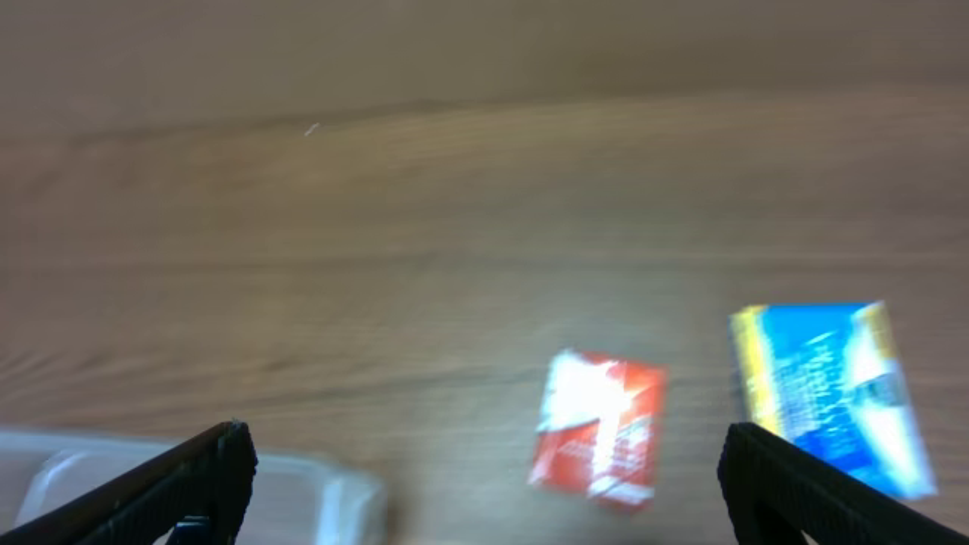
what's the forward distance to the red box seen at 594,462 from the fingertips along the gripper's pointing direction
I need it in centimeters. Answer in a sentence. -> The forward offset of the red box seen at 594,462 from the gripper's fingertips along the gripper's pointing direction is 16 cm.
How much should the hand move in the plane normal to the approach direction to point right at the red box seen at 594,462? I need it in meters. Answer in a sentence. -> The alignment correction needed for the red box seen at 594,462 in the gripper frame is 0.07 m right and 0.17 m down.
